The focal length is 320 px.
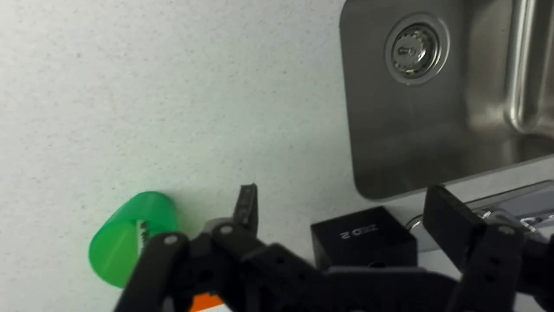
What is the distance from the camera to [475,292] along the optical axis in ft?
0.252

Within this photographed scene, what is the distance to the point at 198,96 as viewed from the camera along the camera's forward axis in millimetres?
326

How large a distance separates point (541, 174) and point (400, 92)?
0.238 meters

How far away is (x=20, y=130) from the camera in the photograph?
0.996 ft

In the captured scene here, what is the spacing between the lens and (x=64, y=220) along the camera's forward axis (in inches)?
13.49

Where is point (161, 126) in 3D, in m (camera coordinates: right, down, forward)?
(-0.122, -0.032, 0.329)

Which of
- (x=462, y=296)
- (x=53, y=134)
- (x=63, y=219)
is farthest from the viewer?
(x=63, y=219)

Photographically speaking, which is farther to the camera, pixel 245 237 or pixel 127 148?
pixel 127 148

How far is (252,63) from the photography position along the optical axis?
1.067ft

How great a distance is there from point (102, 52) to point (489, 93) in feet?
1.667

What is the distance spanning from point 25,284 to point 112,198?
0.145 meters

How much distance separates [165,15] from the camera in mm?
294

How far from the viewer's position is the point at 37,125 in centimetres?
30.5

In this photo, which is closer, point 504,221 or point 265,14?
point 265,14

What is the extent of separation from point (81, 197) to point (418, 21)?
45.5 cm

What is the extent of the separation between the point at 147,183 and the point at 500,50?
1.669 ft

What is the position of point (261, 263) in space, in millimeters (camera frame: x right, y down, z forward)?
(-5, 30, 90)

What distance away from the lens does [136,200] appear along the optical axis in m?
0.328

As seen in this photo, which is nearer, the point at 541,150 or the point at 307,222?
the point at 307,222

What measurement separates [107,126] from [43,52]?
0.266 ft

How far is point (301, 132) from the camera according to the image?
14.28 inches

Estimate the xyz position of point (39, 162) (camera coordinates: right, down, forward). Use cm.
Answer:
(-23.9, 0.5, 31.7)

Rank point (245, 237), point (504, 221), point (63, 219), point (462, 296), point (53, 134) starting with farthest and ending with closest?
point (504, 221)
point (63, 219)
point (53, 134)
point (245, 237)
point (462, 296)
